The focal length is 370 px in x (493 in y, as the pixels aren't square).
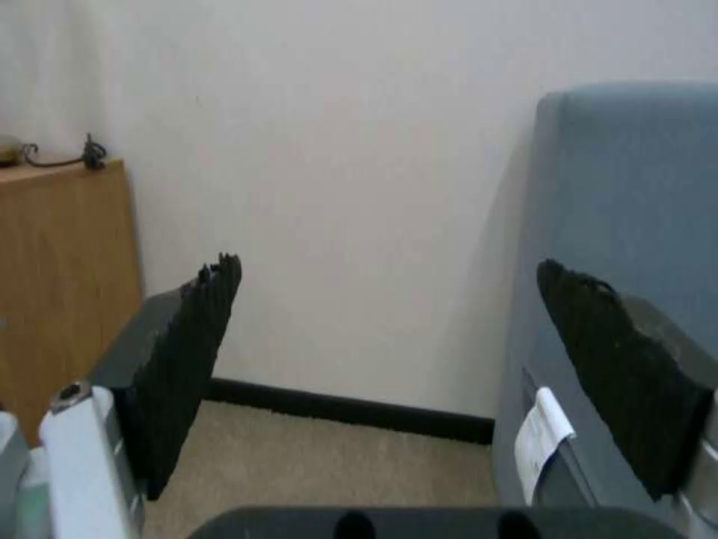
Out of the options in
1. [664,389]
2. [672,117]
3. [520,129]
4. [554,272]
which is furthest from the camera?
[520,129]

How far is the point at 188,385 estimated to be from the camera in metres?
0.091

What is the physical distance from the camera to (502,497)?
69.2cm

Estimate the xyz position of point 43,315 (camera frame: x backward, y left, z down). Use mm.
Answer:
(-630, 550, 63)

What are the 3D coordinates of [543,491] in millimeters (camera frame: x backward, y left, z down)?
(-429, -217, 199)

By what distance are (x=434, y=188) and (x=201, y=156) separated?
0.500 meters

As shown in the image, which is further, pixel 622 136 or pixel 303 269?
pixel 303 269

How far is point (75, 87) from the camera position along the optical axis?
802 millimetres

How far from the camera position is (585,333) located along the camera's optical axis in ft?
0.340

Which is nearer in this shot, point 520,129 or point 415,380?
point 520,129

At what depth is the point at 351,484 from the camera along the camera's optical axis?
740 mm

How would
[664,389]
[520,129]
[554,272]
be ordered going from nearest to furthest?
1. [664,389]
2. [554,272]
3. [520,129]

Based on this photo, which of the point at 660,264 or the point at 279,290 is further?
the point at 279,290

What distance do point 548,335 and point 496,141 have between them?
29.1 cm

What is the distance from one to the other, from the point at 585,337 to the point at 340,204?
683 millimetres

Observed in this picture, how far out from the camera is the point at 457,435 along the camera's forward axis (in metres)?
0.848

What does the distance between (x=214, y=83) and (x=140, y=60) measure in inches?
6.62

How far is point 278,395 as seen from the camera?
886 mm

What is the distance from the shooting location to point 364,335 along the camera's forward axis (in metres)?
0.829

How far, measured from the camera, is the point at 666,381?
0.079 metres

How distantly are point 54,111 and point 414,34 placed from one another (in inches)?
31.67

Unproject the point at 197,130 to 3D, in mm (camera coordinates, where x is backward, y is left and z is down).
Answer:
(-779, 347, -220)

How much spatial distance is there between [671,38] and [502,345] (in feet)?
1.647
